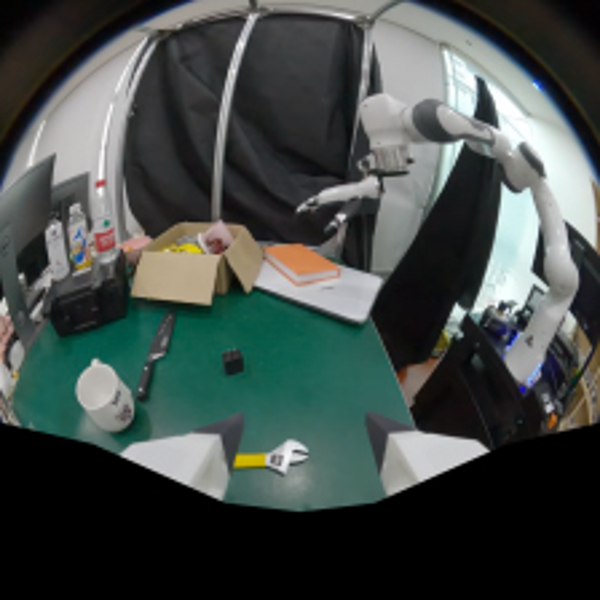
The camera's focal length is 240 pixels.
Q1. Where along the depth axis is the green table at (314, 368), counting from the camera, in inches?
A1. 17.3 inches

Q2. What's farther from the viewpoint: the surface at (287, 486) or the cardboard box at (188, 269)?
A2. the cardboard box at (188, 269)

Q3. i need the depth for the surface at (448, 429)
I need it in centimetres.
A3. 64.4 centimetres

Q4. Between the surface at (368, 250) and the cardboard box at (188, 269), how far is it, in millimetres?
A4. 627 millimetres

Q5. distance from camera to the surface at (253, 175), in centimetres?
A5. 73.2 centimetres

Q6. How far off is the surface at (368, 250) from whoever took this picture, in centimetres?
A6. 84.1 centimetres

